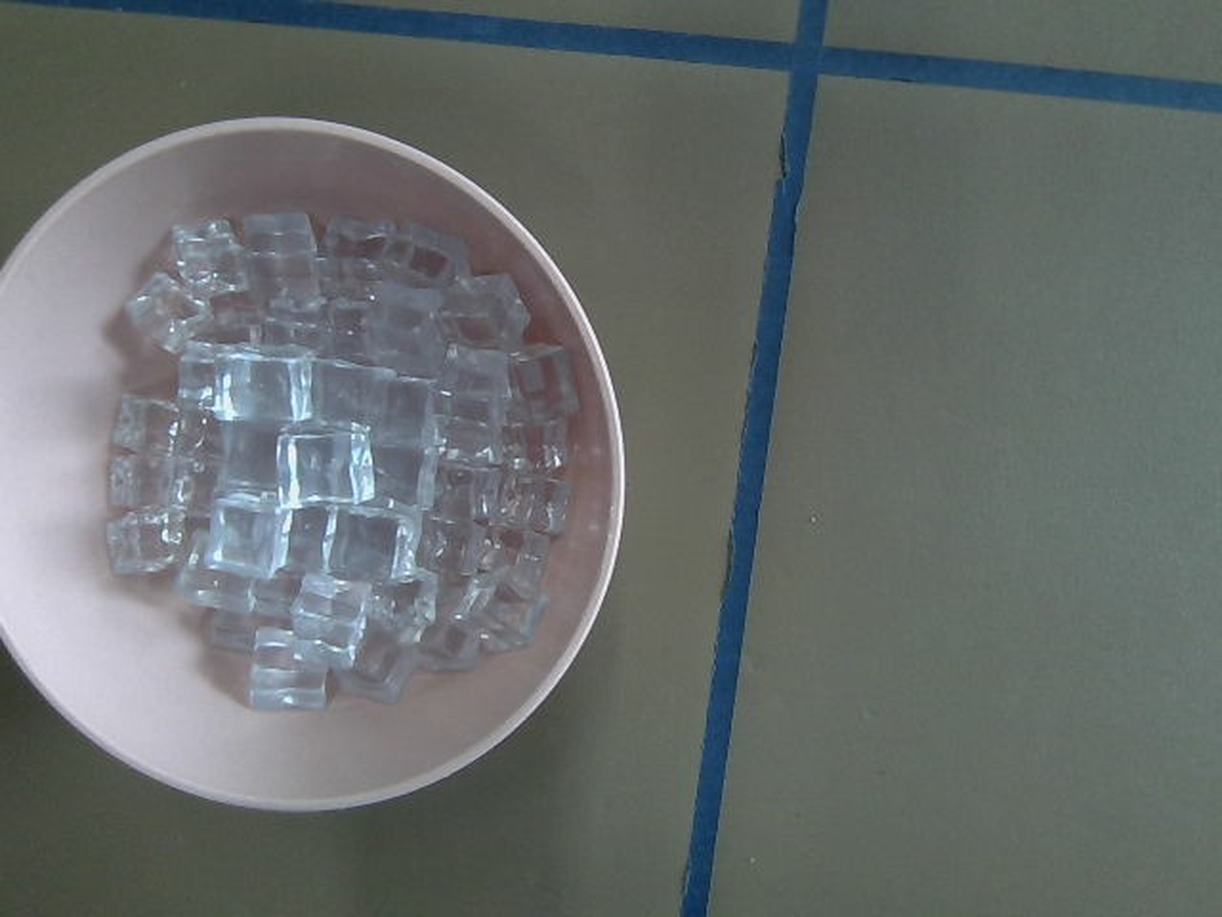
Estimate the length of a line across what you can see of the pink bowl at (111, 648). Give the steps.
True span ≈ 20.0 cm
Edges: (312, 121), (312, 809)
Apparent span = 809 - 121 = 688 px
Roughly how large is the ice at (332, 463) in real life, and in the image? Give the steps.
True span ≈ 3.2 cm
Edges: (279, 466), (371, 461)
Apparent span = sqrt((371 - 279)^2 + (466 - 461)^2) = 92 px
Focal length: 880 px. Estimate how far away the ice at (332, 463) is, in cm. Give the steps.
Distance from the camera = focal length * true span / apparent span = 880 * 3.2 / 92 = 30.6 cm
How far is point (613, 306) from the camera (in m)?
0.340
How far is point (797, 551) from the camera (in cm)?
34.2
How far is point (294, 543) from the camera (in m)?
0.303
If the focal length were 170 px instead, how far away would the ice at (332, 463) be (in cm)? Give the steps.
Distance from the camera = focal length * true span / apparent span = 170 * 3.2 / 92 = 5.9 cm
